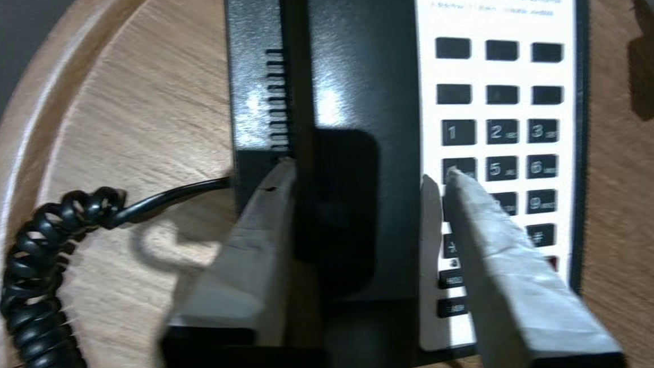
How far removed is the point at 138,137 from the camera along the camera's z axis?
17.2cm

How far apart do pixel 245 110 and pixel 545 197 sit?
5.43 inches

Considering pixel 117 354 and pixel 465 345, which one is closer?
pixel 465 345

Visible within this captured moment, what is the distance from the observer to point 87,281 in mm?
162

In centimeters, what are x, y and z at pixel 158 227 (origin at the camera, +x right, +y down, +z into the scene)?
(-7.6, 2.0, 17.0)

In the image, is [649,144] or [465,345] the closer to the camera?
[465,345]

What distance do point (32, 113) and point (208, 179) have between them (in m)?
0.077

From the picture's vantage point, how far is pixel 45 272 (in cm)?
15.2

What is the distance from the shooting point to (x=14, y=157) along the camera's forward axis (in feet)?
0.524

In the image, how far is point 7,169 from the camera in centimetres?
15.8

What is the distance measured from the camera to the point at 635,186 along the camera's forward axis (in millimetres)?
228

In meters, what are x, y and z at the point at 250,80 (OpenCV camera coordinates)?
(-0.021, -0.029, 0.107)

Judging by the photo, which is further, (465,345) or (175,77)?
(175,77)

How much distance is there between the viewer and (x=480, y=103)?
14.8 cm

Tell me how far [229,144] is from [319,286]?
106 millimetres

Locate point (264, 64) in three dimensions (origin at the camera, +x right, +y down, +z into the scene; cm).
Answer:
(-1.8, -3.4, 10.7)

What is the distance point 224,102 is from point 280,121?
0.268 ft

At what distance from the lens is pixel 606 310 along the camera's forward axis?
8.57 inches

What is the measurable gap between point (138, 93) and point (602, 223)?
27.1cm

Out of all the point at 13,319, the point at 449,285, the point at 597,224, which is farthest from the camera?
the point at 597,224

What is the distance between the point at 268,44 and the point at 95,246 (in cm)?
12.2

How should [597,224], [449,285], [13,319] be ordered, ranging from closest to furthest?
[449,285]
[13,319]
[597,224]

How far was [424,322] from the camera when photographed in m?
0.112
